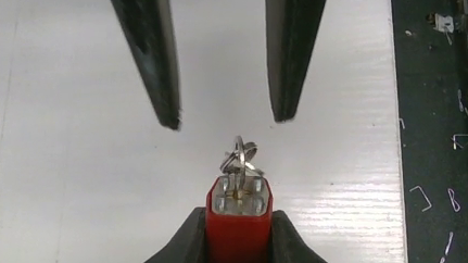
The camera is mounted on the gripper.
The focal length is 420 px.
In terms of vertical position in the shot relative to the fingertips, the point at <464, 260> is further down.
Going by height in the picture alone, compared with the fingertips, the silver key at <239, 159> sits higher.
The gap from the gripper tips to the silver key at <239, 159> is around 0.029m.
